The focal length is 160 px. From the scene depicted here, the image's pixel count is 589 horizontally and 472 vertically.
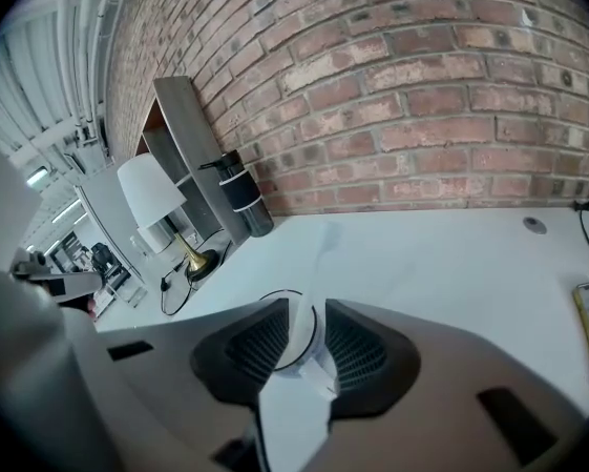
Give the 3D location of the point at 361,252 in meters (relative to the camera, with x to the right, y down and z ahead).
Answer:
(0.131, 0.034, 0.295)

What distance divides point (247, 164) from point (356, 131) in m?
0.342

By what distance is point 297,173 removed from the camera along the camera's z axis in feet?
1.337

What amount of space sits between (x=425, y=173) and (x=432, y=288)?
226 millimetres

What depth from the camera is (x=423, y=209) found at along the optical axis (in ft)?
0.980

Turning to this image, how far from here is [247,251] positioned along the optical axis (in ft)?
1.454

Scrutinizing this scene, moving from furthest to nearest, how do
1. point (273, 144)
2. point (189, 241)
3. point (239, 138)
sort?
point (189, 241) > point (239, 138) > point (273, 144)

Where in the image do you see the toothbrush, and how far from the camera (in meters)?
(304, 308), 0.251 meters

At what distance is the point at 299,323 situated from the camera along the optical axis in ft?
0.763

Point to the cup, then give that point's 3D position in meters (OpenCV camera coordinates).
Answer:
(297, 335), at (0.004, 0.148, 0.217)

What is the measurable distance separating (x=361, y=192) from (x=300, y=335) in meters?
0.325

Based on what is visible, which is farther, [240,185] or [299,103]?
[240,185]

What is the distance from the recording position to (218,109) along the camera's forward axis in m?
0.377

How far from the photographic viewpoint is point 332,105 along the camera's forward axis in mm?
258

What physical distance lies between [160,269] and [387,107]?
1.005 m

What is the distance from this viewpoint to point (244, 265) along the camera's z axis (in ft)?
1.310

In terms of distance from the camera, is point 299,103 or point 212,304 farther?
point 212,304

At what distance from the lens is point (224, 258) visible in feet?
1.636

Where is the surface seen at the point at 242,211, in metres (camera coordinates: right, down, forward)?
(-0.145, -0.066, 0.425)
